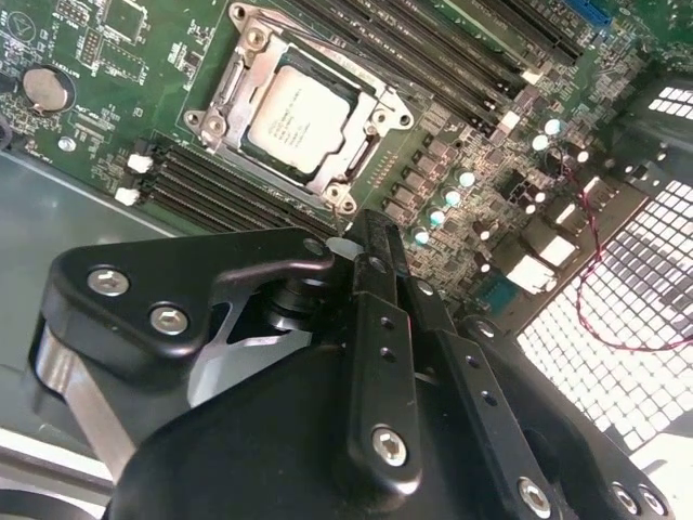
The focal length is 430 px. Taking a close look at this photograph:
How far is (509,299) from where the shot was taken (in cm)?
26.8

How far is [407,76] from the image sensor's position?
0.215 meters

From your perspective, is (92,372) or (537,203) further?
(537,203)

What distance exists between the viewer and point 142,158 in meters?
0.218

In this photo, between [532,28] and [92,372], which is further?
[532,28]

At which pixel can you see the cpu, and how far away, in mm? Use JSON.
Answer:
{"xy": [300, 122], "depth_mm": 219}

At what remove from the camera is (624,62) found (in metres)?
0.216

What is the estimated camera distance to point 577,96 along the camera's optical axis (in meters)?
0.223

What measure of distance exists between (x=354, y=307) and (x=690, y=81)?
208 mm

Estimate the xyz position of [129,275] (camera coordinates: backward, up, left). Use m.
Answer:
(-0.074, -0.003, 0.038)

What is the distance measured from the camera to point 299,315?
4.36 inches

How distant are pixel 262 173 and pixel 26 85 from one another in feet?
0.399

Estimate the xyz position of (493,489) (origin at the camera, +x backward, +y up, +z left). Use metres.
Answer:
(-0.064, -0.035, -0.022)

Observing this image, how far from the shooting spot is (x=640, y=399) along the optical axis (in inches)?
6.75

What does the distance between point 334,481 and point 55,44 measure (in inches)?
9.59

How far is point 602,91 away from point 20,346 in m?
0.405

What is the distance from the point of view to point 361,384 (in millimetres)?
72
